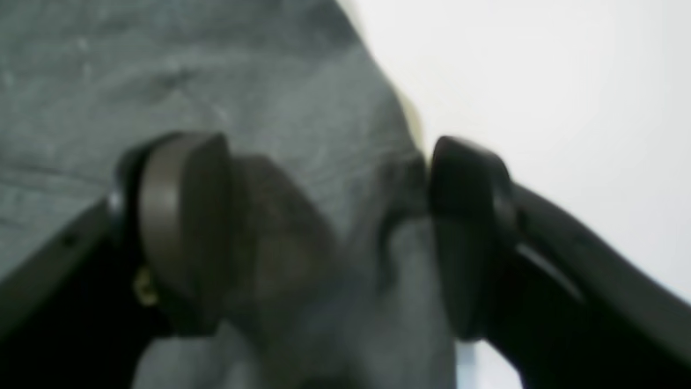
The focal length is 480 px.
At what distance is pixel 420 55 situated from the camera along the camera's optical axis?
0.392 feet

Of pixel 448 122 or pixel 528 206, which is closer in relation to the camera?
pixel 528 206

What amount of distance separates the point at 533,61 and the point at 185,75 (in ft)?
0.274

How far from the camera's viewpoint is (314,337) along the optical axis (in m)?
0.108

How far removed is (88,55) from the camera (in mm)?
113

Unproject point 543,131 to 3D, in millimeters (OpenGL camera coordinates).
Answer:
(48, 15, -120)

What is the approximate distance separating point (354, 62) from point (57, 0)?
0.073 metres

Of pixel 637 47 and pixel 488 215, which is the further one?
pixel 637 47

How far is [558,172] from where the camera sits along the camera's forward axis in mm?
121

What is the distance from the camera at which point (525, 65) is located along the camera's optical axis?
12.0cm

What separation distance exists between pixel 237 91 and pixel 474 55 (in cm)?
5.8

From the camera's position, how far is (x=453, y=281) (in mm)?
101

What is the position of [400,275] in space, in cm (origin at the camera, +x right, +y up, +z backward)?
(1.2, -1.8, -10.9)

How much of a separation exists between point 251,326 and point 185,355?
0.057ft

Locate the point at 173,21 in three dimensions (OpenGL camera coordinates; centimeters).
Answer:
(-4.1, 4.1, -11.2)

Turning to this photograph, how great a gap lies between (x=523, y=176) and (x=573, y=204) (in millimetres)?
14

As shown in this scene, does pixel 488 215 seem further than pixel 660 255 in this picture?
No

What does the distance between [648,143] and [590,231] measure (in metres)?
0.054

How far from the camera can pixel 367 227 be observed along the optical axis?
0.356 feet

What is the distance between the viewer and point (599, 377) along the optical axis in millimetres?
67

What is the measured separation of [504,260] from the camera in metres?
0.085
